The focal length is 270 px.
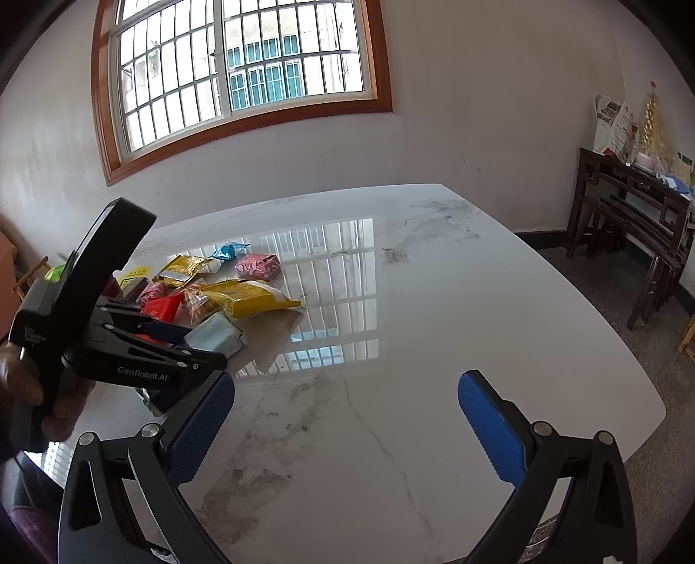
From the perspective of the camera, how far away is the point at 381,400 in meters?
0.17

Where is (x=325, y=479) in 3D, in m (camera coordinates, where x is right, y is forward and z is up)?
(-0.012, 0.130, -0.110)

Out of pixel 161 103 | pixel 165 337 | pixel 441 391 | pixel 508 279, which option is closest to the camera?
pixel 441 391

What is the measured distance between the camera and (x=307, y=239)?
16.02 inches

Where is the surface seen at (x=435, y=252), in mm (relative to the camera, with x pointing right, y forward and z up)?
(117, 334, 55)

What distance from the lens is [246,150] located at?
3.375ft

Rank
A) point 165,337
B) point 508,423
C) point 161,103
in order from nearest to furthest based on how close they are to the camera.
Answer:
1. point 508,423
2. point 165,337
3. point 161,103

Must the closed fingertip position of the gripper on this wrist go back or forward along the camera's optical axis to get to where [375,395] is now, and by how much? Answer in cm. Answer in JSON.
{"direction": "forward", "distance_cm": 4.8}

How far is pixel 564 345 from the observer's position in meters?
0.18

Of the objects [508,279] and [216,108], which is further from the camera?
[216,108]

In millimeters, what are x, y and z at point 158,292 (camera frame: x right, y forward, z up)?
(-248, 290, 2)

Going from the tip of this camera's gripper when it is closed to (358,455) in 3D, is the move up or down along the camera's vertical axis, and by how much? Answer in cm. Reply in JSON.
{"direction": "down", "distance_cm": 6.2}

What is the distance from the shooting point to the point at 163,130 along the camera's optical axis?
1.03 meters

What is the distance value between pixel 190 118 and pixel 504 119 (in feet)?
5.60

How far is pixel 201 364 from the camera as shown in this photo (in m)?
0.17

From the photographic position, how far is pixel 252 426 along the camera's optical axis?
0.16m

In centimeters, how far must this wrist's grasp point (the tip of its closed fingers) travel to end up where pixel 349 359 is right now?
7.8

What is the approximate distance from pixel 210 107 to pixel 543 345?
159.4 centimetres

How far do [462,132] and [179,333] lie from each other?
1425 millimetres

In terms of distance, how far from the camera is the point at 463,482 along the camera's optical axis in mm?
117

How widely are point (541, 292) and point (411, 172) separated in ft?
3.65

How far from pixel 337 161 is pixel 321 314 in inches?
42.02

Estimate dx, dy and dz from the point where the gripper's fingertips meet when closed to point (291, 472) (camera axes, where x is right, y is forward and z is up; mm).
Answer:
(-34, 5, -73)

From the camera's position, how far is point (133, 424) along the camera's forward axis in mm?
156

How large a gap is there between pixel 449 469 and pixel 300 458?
0.09 m

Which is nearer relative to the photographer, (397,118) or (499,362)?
(499,362)
